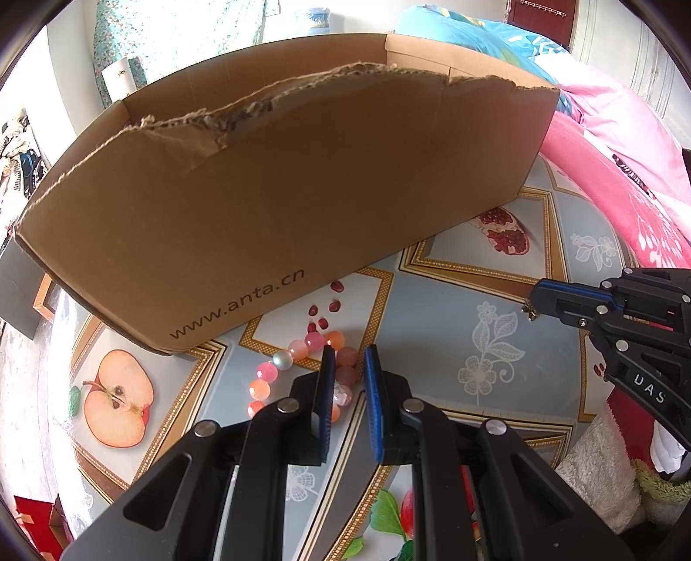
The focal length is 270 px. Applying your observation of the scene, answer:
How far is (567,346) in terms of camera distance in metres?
0.127

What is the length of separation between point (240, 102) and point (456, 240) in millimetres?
160

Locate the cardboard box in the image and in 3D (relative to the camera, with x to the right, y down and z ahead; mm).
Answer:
(301, 194), at (-16, -32, 95)

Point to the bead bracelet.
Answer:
(301, 372)

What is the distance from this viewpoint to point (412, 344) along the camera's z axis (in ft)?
0.441

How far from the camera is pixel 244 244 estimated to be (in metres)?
0.099

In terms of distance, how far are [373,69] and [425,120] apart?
0.118 feet

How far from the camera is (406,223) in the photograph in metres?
0.147

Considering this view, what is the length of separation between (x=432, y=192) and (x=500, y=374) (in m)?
0.107

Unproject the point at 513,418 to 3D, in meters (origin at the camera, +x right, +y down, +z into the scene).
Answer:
(0.089, 0.072, 0.108)

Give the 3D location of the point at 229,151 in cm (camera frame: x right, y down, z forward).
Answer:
(-3.4, -3.8, 6.6)

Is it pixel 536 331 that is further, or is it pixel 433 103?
pixel 536 331

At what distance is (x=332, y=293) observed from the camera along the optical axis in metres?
0.152

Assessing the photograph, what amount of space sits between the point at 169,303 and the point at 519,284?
0.203 m

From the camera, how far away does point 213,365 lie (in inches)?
5.06

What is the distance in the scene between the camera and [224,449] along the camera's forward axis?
61mm

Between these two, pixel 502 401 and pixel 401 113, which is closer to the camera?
pixel 401 113

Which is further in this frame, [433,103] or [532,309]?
[532,309]

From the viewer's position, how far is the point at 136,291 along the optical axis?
83mm
